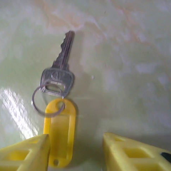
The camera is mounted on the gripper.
What's the horizontal offset of the silver key at pixel (60, 72) from the tool tip in this view? [m]
Left by 0.012 m.
What's the horizontal offset of the yellow tag at pixel (60, 132) from the tool tip in this view? [m]
Left by 0.012 m.
how far ahead of the gripper tips is the yellow tag at pixel (60, 132) along its axis
[m]
0.008 m.
How far to go forward till I'm level with the silver key at pixel (60, 72)?
A) 0.007 m
B) 0.031 m
C) 0.015 m
D) 0.065 m
B
Camera frame question: should the TCP go up or down to point at the silver key at pixel (60, 72)?
A) down
B) up
B
